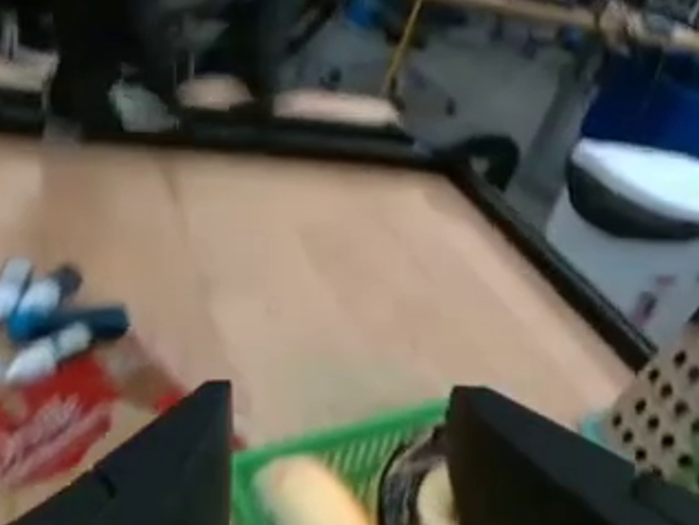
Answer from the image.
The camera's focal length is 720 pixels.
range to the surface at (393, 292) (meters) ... 0.53
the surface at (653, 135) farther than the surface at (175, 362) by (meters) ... 2.58
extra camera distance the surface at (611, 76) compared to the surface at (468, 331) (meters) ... 2.56
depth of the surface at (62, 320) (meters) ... 0.37
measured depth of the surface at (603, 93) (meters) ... 3.12
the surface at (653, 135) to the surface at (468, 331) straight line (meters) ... 2.72
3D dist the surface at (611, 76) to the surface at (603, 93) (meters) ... 0.08
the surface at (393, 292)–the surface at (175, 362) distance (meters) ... 0.21
